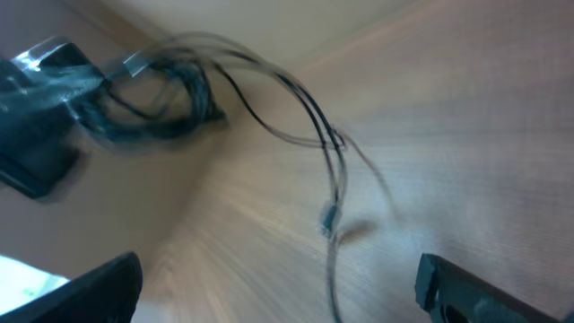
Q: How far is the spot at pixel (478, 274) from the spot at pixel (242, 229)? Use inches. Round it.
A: Approximately 15in.
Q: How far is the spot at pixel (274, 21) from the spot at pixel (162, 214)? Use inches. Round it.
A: Approximately 27in.
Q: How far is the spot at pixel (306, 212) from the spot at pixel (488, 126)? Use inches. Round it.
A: Approximately 9in.
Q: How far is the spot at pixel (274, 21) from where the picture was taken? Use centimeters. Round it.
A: Depth: 63cm.
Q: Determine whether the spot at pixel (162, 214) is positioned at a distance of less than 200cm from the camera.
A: Yes
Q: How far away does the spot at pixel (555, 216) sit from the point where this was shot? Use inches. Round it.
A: Approximately 7in.
